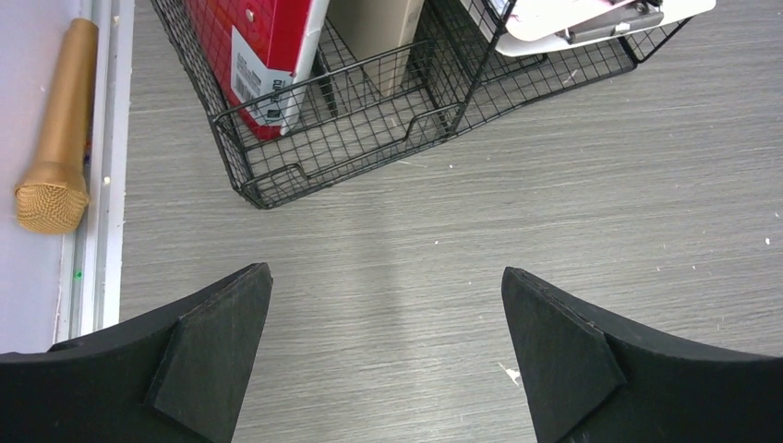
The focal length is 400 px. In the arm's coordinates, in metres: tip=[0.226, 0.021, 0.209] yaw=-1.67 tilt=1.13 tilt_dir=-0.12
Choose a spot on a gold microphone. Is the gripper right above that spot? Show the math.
Gold microphone: pixel (53, 198)
Spot straight below the gripper: (377, 304)
Gap right in the picture ≈ -0.269 m
Gap up in the picture ≈ 0.084 m
Picture right, in the arm's axes = (cos(yaw), sin(yaw)) = (cos(-1.67), sin(-1.67)) = (-0.099, -0.995)
Picture up, in the arm's axes = (-sin(yaw), cos(yaw)) = (0.995, -0.099)
Move = gap right × picture right + gap up × picture up = -0.269 × (-0.099, -0.995) + 0.084 × (0.995, -0.099) = (0.110, 0.259) m
Target = tip + move = (0.226, 0.021) + (0.110, 0.259) = (0.336, 0.280) m
Length of the move = √(0.110² + 0.259²) = 0.281 m
Lined up (within 0.02 m)? 0.281 ≥ 0.02, so no
